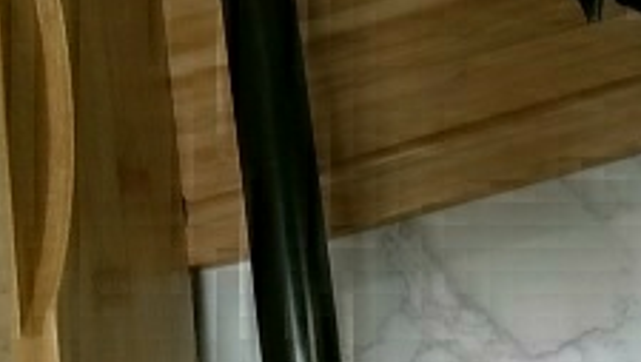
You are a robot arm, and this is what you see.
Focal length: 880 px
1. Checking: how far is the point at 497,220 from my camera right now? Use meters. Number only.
0.312
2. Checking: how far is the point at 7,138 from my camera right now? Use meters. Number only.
0.241
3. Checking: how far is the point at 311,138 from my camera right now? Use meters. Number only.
0.261
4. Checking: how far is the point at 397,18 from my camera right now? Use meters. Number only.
0.322
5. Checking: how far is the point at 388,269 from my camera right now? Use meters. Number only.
0.319
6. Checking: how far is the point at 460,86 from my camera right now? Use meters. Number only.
0.314
